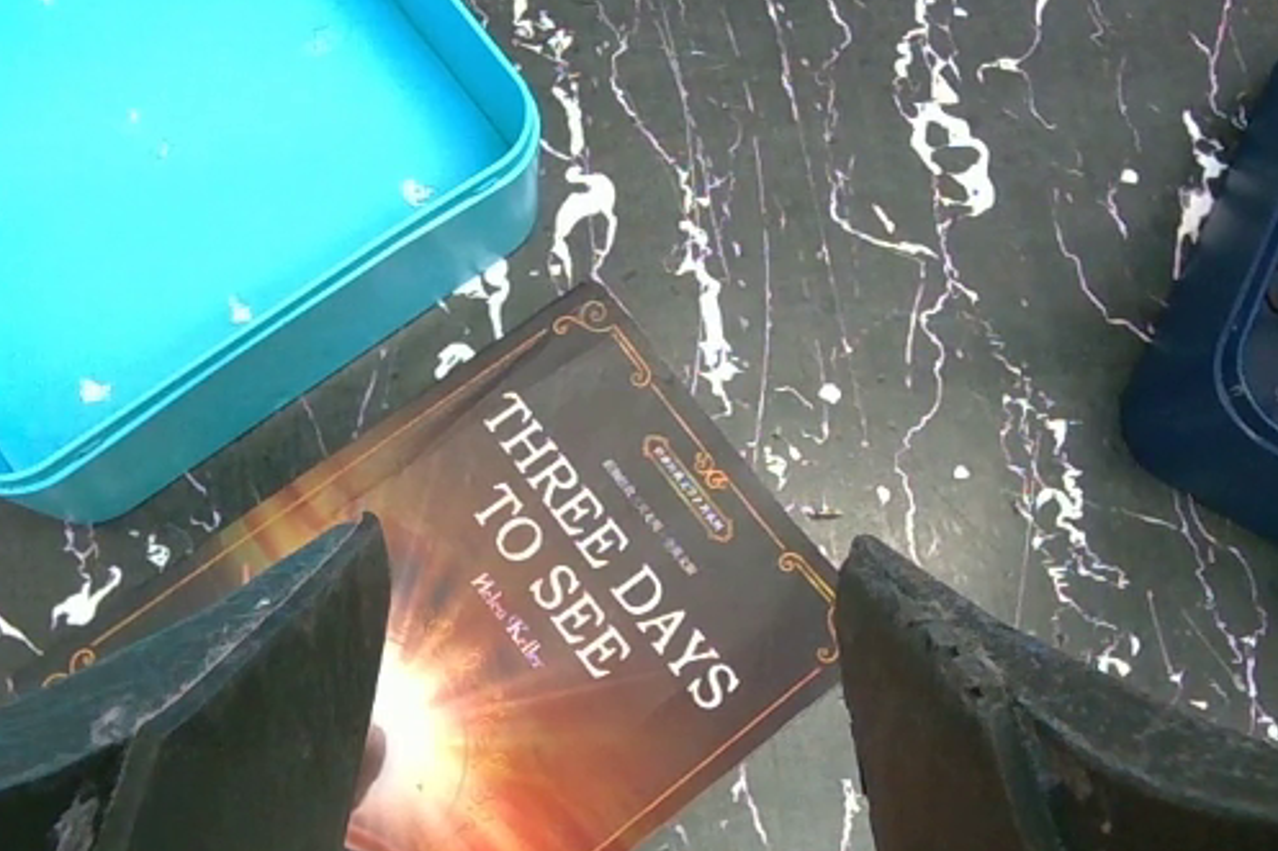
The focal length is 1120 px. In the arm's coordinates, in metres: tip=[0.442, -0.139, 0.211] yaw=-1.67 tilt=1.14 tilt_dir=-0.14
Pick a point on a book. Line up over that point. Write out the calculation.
Book: pixel (613, 641)
Spot straight below the gripper: (556, 644)
Gap right in the picture: about 0.016 m
Gap up in the picture: about 0.002 m
Picture right, in the arm's axes = (cos(yaw), sin(yaw)) = (cos(-1.67), sin(-1.67)) = (-0.099, -0.995)
Picture up, in the arm's axes = (-sin(yaw), cos(yaw)) = (0.995, -0.099)
Move = gap right * picture right + gap up * picture up = 0.016 * (-0.099, -0.995) + 0.002 * (0.995, -0.099) = (0.000, -0.016) m
Target = tip + move = (0.442, -0.139) + (0.000, -0.016) = (0.442, -0.155) m
Length of the move = sqrt(0.000^2 + (-0.016)^2) = 0.016 m
Lined up before the move (within 0.02 m)? 0.016 < 0.02, so yes
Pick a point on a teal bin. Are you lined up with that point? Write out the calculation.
Teal bin: pixel (114, 91)
Spot straight below the gripper: (556, 644)
Gap right in the picture: about -0.147 m
Gap up in the picture: about 0.178 m
Picture right, in the arm's axes = (cos(yaw), sin(yaw)) = (cos(-1.67), sin(-1.67)) = (-0.099, -0.995)
Picture up, in the arm's axes = (-sin(yaw), cos(yaw)) = (0.995, -0.099)
Move = gap right * picture right + gap up * picture up = -0.147 * (-0.099, -0.995) + 0.178 * (0.995, -0.099) = (0.192, 0.129) m
Target = tip + move = (0.442, -0.139) + (0.192, 0.129) = (0.634, -0.010) m
Length of the move = sqrt(0.192^2 + 0.129^2) = 0.231 m
Lined up (within 0.02 m)? 0.231 >= 0.02, so no
